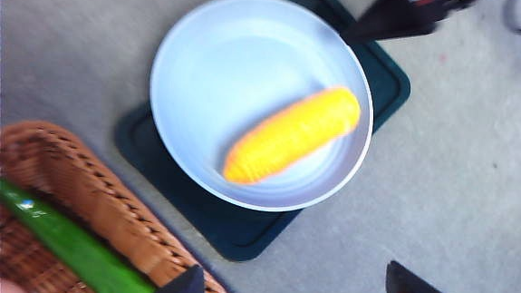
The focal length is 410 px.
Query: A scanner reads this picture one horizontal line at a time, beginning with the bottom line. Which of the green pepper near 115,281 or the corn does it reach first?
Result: the green pepper
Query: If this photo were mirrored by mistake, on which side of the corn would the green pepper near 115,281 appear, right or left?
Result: right
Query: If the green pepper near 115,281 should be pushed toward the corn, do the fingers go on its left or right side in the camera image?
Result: left
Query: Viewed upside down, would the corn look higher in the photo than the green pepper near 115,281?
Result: no
